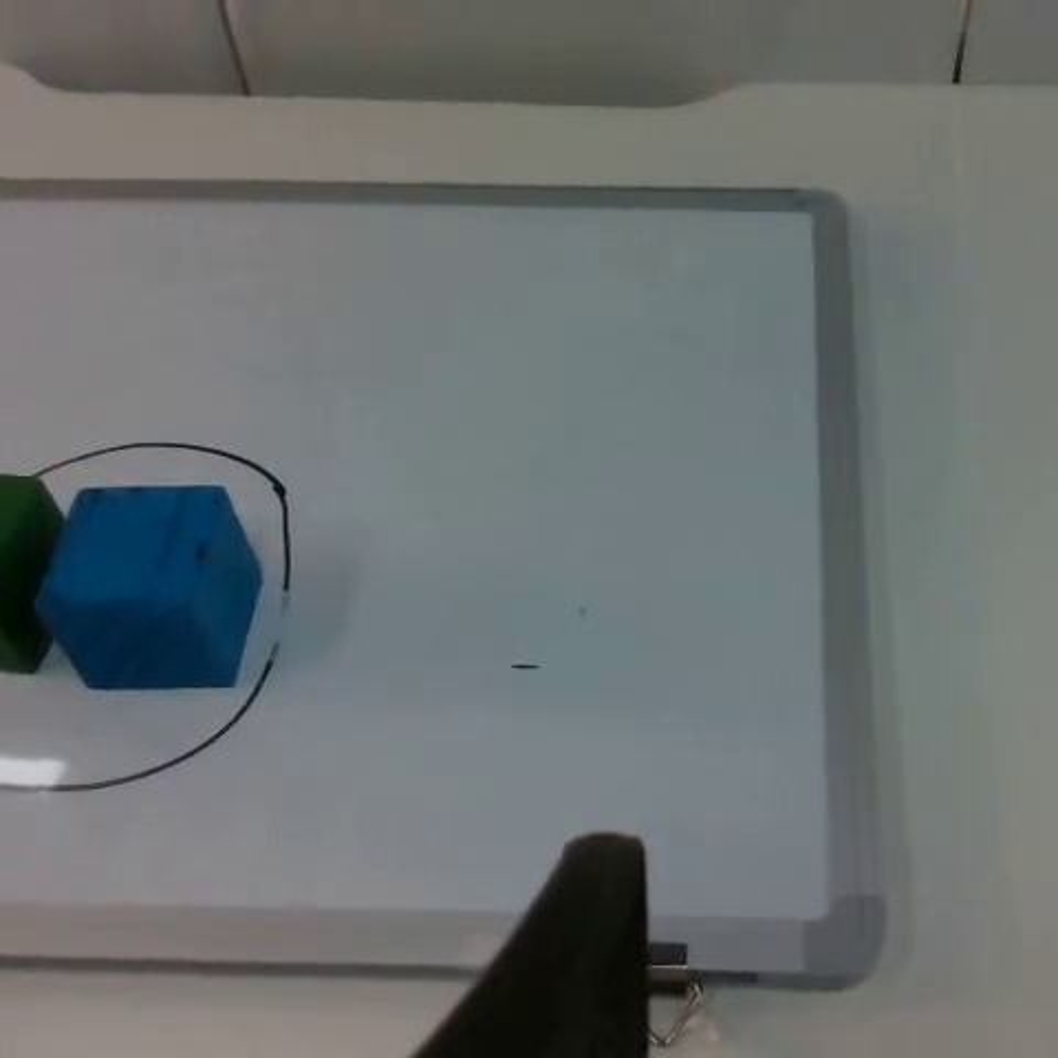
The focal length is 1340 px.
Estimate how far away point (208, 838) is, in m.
0.424
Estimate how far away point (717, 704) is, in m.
0.452
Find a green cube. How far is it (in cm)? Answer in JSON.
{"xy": [40, 530], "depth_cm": 45.5}
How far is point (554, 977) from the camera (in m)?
0.091
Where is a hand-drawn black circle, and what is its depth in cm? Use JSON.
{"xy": [173, 446], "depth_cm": 53.6}
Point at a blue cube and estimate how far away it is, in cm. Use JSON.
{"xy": [148, 594], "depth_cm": 42.0}
